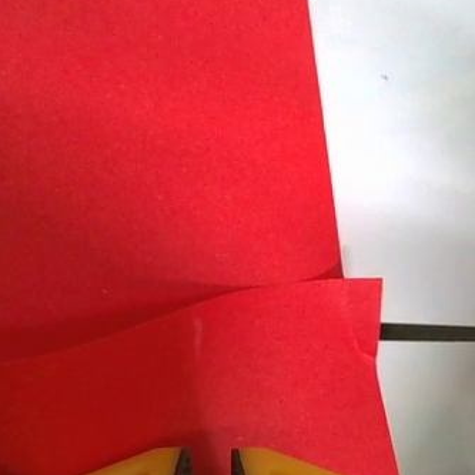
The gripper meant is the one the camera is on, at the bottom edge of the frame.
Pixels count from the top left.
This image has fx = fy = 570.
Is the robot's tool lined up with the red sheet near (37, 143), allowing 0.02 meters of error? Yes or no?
No.
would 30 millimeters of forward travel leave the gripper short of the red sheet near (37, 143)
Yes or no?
No.
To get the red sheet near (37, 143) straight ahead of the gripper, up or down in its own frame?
Up.
